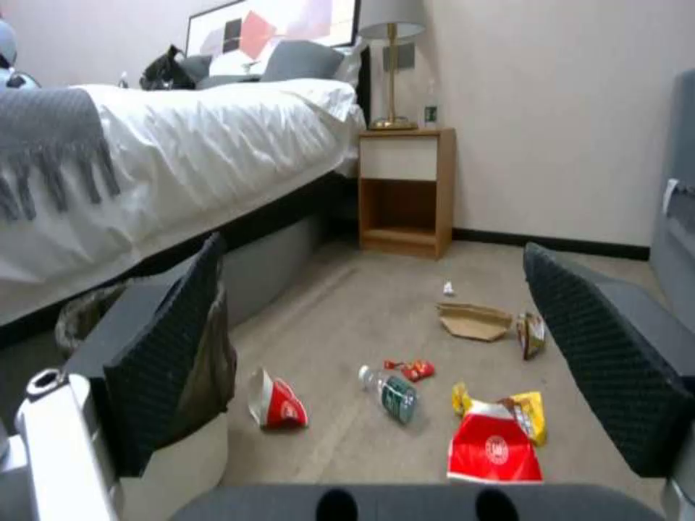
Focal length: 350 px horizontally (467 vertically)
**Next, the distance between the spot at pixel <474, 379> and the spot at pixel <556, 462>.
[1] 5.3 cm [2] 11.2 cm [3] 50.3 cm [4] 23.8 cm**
4

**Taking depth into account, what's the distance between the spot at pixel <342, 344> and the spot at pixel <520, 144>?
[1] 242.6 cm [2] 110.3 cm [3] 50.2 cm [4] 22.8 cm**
2

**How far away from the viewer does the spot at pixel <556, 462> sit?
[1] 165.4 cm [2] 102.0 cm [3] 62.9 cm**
3

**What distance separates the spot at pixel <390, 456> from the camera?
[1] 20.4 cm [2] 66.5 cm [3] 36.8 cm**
2

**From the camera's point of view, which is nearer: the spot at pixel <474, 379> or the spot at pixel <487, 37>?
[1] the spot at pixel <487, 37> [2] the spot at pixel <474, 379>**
2

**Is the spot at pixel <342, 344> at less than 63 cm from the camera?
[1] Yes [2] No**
2

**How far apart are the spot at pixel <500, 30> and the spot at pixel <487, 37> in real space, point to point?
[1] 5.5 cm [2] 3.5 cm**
1

